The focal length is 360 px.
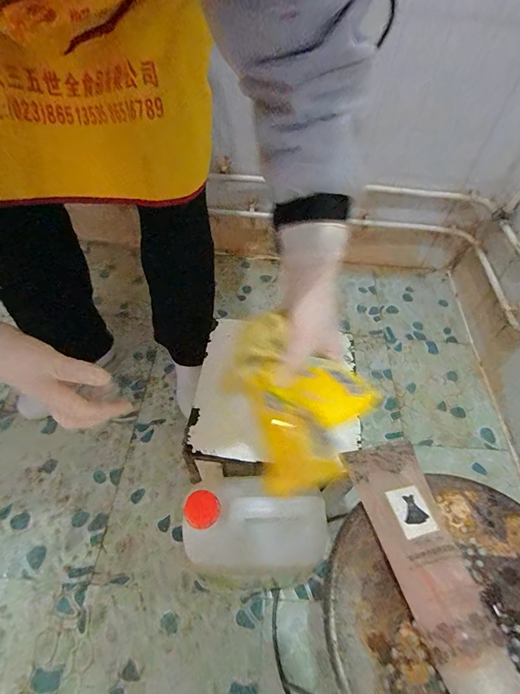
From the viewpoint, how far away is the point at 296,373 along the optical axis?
1.072 feet

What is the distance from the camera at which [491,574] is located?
1.202 feet

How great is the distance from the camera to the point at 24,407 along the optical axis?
0.817 metres

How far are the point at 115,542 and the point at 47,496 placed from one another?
176 mm

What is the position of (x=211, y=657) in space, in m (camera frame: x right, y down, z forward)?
(-0.078, 0.497, 0.577)

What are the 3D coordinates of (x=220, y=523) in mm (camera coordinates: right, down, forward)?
(-49, 220, 449)

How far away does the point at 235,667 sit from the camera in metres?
0.569

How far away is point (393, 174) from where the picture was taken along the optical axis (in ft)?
2.950

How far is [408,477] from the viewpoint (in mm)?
388

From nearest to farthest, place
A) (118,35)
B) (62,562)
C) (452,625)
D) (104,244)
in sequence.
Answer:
(452,625)
(118,35)
(62,562)
(104,244)

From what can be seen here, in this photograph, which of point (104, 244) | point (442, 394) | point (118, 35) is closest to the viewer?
point (118, 35)

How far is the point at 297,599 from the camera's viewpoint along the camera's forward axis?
627 millimetres

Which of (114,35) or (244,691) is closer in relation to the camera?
(114,35)

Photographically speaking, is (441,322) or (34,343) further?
(441,322)

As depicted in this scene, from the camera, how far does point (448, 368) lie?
0.950 metres

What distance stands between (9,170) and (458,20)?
34.12 inches

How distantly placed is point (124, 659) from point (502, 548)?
578mm

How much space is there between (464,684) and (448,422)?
644mm

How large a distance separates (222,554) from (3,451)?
0.601 meters

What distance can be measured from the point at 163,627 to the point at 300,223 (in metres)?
0.664

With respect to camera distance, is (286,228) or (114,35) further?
(114,35)

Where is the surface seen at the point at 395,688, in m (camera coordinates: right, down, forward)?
(0.116, 0.293, 0.309)

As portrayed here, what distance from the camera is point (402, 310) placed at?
107.2 cm
